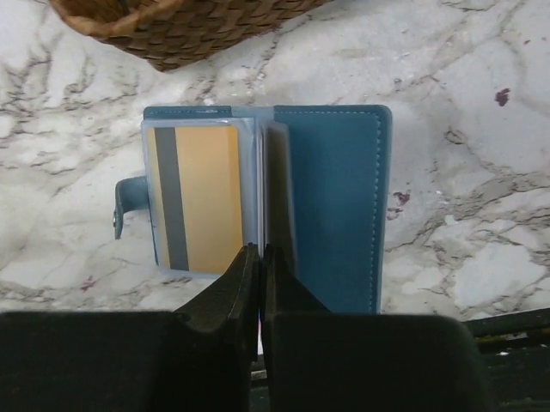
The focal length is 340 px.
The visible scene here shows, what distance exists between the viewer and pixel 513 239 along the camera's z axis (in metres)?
0.210

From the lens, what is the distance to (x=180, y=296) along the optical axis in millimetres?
233

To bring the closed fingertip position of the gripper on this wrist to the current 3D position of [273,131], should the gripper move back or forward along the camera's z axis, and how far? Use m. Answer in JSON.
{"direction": "back", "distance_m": 0.028}

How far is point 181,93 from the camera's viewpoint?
20.2cm

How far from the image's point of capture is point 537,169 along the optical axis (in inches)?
7.83

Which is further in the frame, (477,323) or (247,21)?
(477,323)

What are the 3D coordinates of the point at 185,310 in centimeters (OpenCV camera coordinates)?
(-2.2, 2.4, 8.0)

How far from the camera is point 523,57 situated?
18.6cm

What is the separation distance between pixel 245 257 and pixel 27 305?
0.214m

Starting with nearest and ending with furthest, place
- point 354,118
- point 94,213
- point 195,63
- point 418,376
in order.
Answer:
point 418,376, point 354,118, point 195,63, point 94,213

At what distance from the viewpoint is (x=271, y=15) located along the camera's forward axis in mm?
166

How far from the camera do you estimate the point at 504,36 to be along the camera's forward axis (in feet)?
0.603

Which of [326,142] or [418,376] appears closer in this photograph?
[418,376]

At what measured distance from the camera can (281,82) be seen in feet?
0.645

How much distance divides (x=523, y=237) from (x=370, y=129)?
0.160 m

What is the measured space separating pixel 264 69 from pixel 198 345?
0.181 m

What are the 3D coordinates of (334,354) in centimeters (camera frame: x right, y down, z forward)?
(0.5, 1.3, 3.1)

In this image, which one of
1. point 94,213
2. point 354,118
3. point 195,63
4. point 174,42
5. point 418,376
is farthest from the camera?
point 94,213

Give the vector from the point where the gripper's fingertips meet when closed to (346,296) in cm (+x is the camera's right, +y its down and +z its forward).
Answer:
(3.6, 1.8, -0.4)

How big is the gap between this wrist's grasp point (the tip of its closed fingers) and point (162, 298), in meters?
0.121

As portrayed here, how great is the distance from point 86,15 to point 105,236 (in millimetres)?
139

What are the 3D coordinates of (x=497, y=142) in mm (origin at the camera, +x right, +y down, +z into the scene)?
(129, -40, 197)

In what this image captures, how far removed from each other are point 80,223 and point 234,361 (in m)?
0.202

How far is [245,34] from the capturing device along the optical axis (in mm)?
179

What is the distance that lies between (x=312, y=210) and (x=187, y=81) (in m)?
0.122

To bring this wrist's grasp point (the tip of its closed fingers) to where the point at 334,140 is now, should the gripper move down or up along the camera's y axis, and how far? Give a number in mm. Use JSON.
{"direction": "up", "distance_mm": 44}

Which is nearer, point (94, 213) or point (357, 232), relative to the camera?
point (357, 232)
